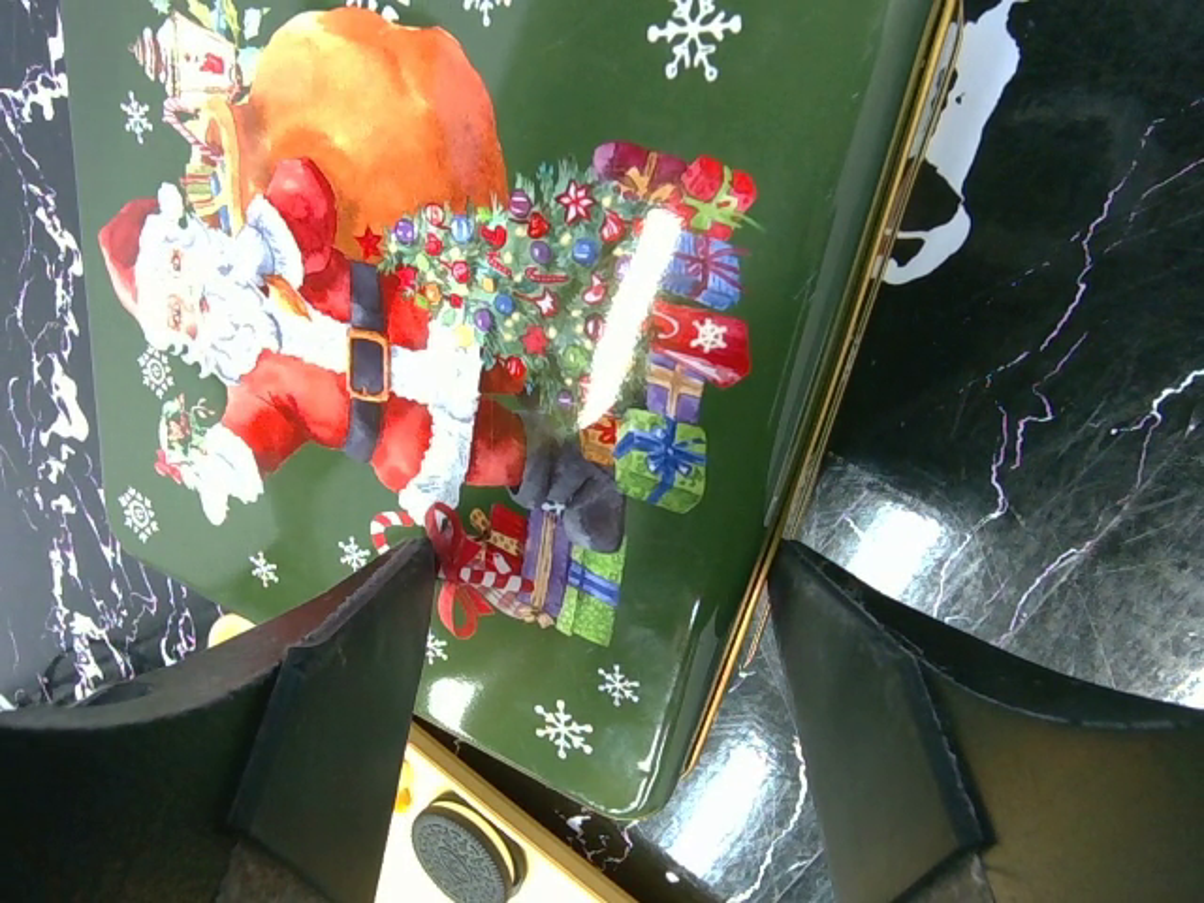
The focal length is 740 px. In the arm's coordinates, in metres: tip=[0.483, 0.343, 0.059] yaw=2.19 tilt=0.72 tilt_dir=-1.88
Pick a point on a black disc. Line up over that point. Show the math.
Black disc: pixel (458, 856)
Where the gripper would land: (600, 555)
Error right in the image ≈ -0.084 m
Error up in the image ≈ -0.157 m
Image right, in the arm's axes = (cos(yaw), sin(yaw)) = (cos(2.19), sin(2.19)) = (-0.580, 0.814)
Image up, in the arm's axes = (-sin(yaw), cos(yaw)) = (-0.814, -0.580)
Move = error right × image right + error up × image up = -0.084 × (-0.580, 0.814) + (-0.157) × (-0.814, -0.580) = (0.177, 0.023) m
Goal = tip + move = (0.483, 0.343) + (0.177, 0.023) = (0.660, 0.366) m
Distance to move = √(0.177² + 0.023²) = 0.178 m
Lined up before moving (within 0.02 m)? 0.178 ≥ 0.02, so no
